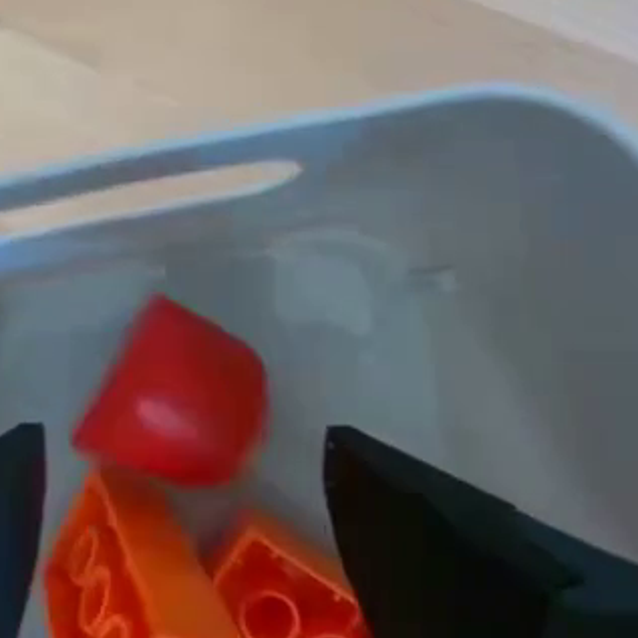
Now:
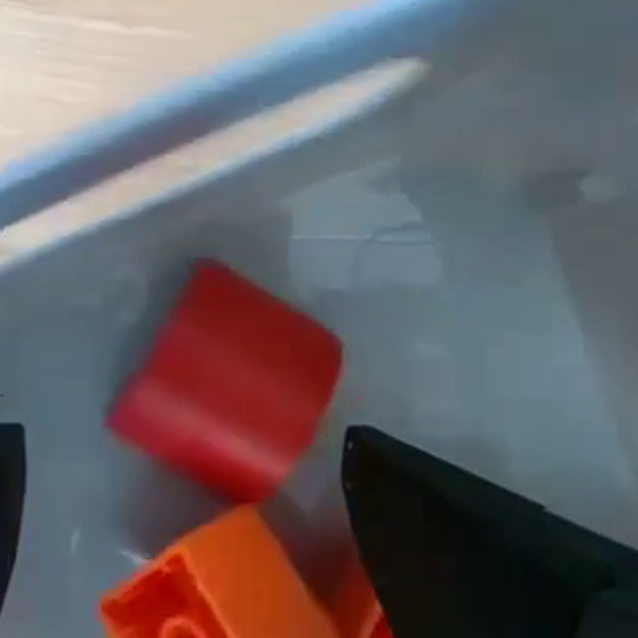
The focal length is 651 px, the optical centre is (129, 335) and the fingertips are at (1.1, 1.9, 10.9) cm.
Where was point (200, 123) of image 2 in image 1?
[161, 168]
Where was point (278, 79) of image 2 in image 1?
[216, 152]
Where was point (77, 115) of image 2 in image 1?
[85, 140]
